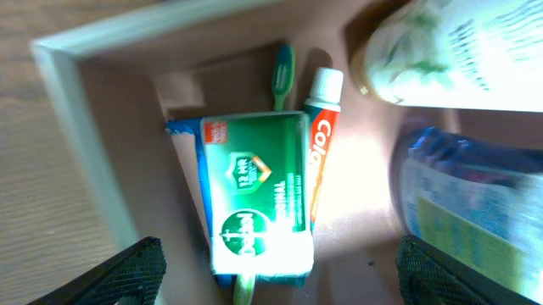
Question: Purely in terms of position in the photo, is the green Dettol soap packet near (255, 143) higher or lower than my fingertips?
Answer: Higher.

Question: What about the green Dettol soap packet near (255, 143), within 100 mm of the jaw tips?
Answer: Yes.

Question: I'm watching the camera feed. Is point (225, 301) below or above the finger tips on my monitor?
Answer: Below.

